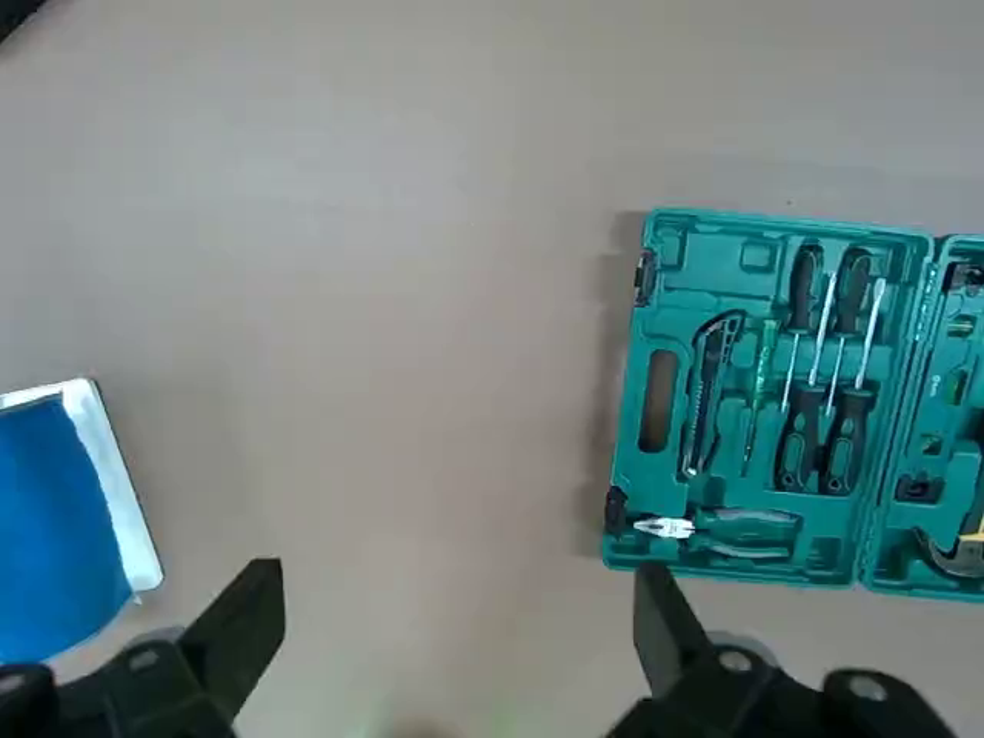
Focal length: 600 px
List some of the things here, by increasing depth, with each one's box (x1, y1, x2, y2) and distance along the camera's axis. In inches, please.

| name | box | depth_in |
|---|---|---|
| black screwdriver | [826, 248, 872, 415] | 21.1 |
| black screwdriver | [781, 243, 823, 412] | 21.3 |
| green tool case | [603, 209, 984, 601] | 22.2 |
| black screwdriver | [819, 278, 886, 495] | 22.3 |
| black screwdriver | [775, 272, 838, 492] | 22.4 |
| pliers | [633, 507, 801, 560] | 23.7 |

